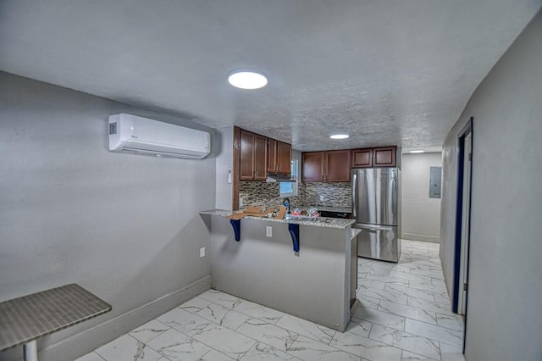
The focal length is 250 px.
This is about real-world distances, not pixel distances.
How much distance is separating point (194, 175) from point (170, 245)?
872mm

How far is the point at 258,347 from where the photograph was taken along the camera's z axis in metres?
2.24

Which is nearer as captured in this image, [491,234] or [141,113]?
[491,234]

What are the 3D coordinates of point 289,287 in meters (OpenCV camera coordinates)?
(0.20, 1.21, 2.80)

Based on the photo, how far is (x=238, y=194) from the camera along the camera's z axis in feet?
11.0

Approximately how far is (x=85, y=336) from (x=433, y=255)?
18.5 ft

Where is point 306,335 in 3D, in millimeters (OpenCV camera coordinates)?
(350, 1503, 2422)

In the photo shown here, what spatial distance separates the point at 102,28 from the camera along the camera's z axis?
1.18 metres

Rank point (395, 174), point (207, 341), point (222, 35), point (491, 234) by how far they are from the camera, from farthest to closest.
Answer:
1. point (395, 174)
2. point (207, 341)
3. point (491, 234)
4. point (222, 35)

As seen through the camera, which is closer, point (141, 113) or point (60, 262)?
point (60, 262)

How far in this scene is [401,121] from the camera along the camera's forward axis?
2826mm

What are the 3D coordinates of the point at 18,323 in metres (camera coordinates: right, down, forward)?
(-1.42, 0.80, 1.40)

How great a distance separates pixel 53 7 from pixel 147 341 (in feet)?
8.36

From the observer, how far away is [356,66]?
1.53 meters

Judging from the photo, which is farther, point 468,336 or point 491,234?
point 468,336

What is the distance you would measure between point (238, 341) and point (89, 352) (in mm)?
1264

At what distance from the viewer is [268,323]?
2.61m

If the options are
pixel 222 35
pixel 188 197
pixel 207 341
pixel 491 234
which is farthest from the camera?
pixel 188 197

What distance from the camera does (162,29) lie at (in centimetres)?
118

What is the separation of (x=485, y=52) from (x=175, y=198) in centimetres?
292

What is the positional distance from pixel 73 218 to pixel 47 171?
0.41 meters

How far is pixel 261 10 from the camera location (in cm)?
103

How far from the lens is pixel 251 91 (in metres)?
1.98
